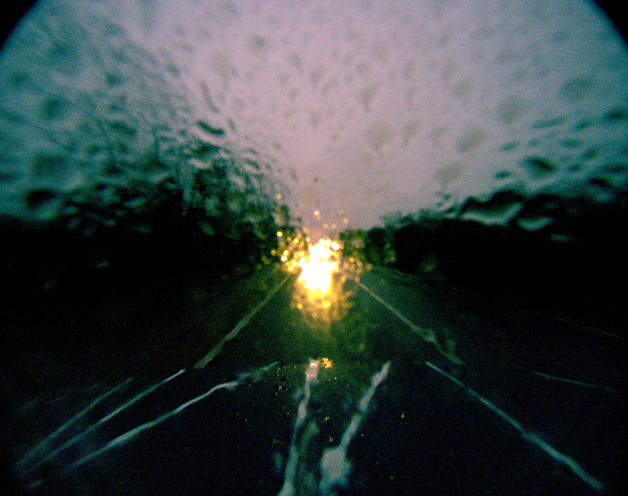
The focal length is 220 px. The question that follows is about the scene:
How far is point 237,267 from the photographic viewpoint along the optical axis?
1928 centimetres

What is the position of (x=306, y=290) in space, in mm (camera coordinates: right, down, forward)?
(-350, 1595, 8778)

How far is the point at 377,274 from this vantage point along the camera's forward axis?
13543mm

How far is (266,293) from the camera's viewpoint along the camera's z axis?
29.8 ft

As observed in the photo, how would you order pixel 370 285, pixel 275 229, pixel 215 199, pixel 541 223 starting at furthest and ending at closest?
pixel 275 229 > pixel 215 199 > pixel 541 223 > pixel 370 285

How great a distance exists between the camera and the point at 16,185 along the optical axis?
389 inches

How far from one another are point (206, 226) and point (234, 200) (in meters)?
10.5

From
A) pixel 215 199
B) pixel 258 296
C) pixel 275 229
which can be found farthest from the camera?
pixel 275 229

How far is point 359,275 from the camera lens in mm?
13399

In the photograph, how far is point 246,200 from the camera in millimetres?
53404

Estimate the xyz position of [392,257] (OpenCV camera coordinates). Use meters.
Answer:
(9.59, 0.83, 27.50)

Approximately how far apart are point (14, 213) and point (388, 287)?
17.3m

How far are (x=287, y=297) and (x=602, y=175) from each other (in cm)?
2134

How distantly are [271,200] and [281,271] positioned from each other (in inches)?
1679

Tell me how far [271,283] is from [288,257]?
31.5 metres

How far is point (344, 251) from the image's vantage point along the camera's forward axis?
75.1 m

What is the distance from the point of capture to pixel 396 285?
31.7ft

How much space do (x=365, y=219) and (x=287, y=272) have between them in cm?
1499

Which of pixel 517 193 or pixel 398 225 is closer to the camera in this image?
pixel 517 193

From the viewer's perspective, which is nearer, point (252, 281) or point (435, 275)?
point (252, 281)

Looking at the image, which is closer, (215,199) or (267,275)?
(267,275)

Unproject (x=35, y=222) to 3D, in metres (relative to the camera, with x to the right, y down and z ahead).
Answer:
(-13.00, -1.30, 10.25)

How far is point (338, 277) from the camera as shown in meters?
12.2
